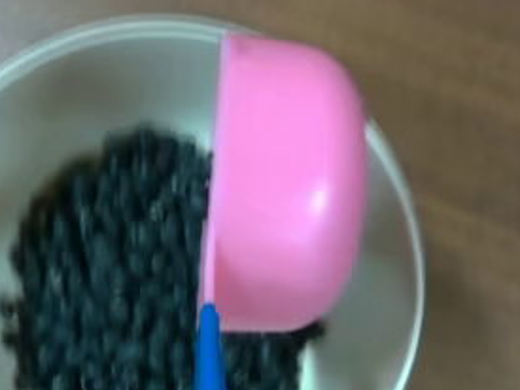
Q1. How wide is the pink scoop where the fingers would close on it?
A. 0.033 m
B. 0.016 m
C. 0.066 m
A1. A

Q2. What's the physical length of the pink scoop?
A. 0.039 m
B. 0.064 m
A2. B

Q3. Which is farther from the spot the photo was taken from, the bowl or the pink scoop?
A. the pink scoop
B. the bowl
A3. B

